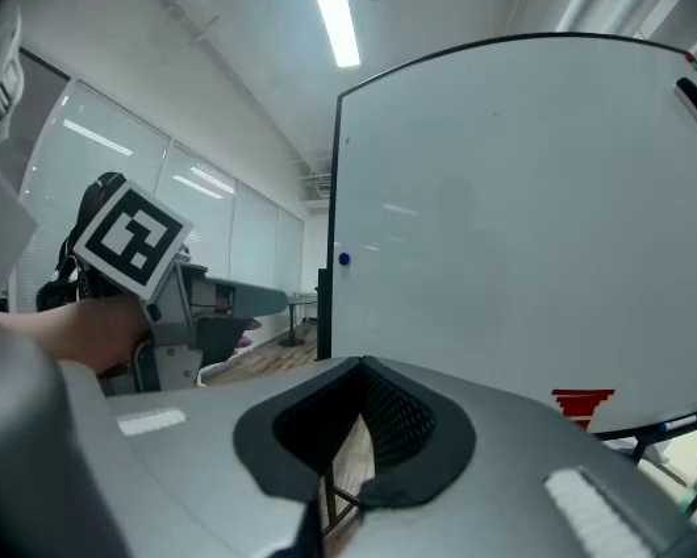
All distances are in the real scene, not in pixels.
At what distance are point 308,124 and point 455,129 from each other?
9.514ft

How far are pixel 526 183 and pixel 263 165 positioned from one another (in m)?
3.266

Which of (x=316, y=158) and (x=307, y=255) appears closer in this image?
(x=316, y=158)

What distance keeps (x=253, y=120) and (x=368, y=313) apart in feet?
10.424

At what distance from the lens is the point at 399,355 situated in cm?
40.2

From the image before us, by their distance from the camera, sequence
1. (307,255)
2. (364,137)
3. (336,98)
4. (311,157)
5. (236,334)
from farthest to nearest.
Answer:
(307,255), (311,157), (336,98), (364,137), (236,334)

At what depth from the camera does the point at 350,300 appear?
47.7cm

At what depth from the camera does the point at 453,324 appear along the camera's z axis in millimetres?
337

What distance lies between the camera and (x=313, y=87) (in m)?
1.703

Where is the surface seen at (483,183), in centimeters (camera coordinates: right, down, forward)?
(24.9, -17.3, 29.5)

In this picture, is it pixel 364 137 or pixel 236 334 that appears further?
pixel 364 137

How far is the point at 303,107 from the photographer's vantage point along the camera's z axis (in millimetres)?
2020

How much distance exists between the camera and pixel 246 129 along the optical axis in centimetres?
211.5

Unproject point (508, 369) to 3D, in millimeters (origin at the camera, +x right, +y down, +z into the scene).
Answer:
(276, 165, 276)

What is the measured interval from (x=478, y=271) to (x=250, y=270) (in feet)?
9.686

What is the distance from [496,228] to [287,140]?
355.7 centimetres

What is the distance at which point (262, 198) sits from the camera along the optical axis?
2.804 meters

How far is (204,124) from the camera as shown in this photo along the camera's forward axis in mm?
1566

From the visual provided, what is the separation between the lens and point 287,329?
11.941 ft

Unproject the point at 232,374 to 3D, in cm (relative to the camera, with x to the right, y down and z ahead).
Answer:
(-128.1, 106.4, 195.3)

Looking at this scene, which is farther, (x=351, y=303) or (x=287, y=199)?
(x=287, y=199)

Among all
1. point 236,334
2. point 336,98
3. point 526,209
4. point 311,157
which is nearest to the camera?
point 236,334

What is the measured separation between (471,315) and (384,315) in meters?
0.176
